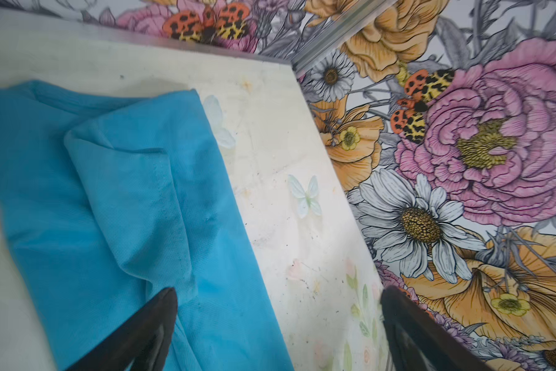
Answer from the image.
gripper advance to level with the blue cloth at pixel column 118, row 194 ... 112 millimetres.
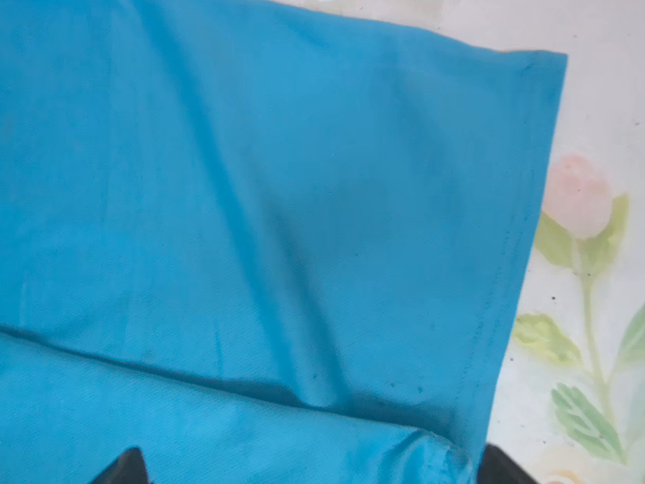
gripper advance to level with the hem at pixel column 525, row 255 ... 126 millimetres.
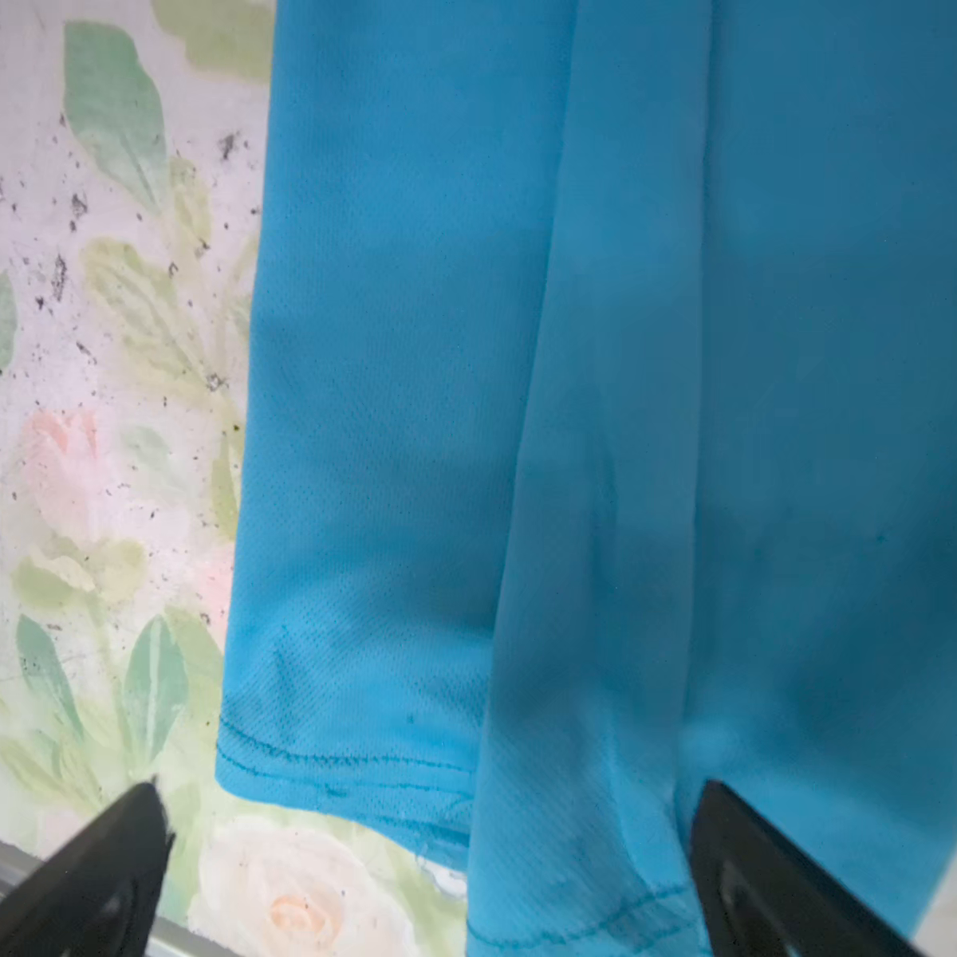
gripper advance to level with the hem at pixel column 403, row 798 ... 38 millimetres.
